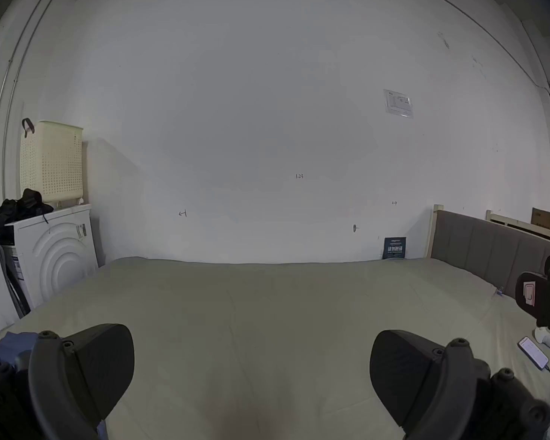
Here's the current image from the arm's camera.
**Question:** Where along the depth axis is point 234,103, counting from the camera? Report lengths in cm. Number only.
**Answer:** 102.6

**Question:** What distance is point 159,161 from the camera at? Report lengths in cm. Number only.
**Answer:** 103.8

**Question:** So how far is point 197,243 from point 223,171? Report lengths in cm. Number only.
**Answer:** 42.1

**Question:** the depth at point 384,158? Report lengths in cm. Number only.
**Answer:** 113.3

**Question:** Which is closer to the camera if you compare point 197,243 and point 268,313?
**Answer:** point 268,313

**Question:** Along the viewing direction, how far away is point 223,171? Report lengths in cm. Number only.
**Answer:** 107.8

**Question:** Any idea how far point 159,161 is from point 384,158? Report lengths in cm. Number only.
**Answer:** 129.4

